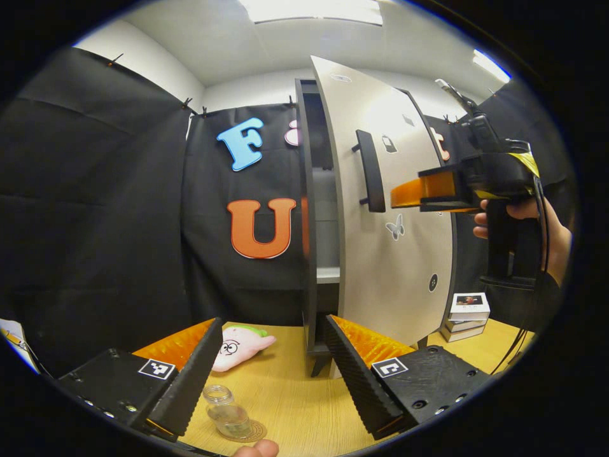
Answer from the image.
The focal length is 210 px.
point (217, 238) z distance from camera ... 87.0 cm.
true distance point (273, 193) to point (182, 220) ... 47.7 cm.
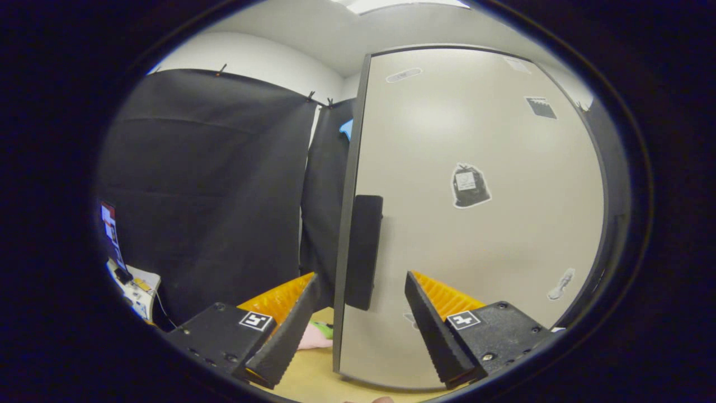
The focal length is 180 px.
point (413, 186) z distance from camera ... 18.7 cm.
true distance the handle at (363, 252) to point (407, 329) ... 13.5 cm.
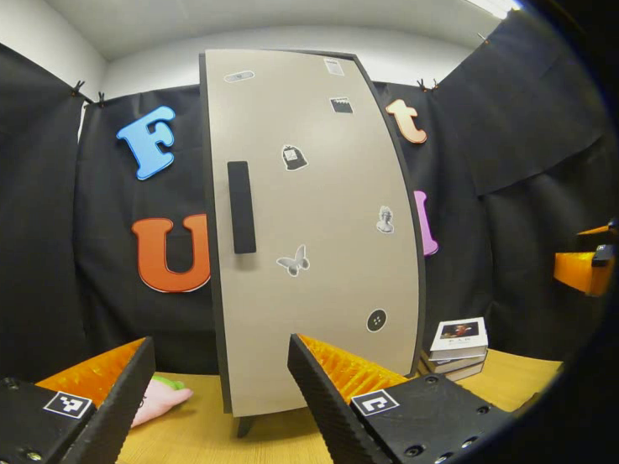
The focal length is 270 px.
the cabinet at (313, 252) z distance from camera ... 40.8 cm.
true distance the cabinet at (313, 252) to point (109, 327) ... 86.1 cm.
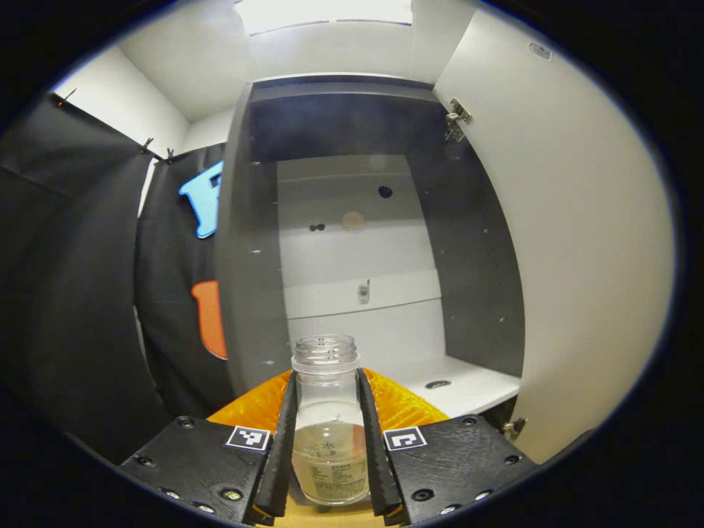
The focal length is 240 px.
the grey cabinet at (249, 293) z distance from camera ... 24.3 cm.
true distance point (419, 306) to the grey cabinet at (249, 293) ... 38.1 cm.
